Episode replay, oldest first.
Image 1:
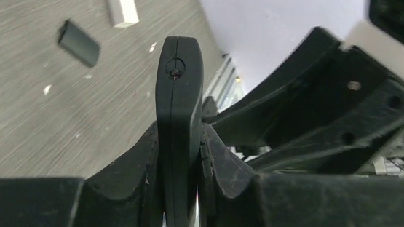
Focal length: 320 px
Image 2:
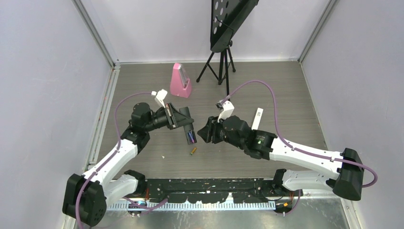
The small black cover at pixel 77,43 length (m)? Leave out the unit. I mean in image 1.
0.059
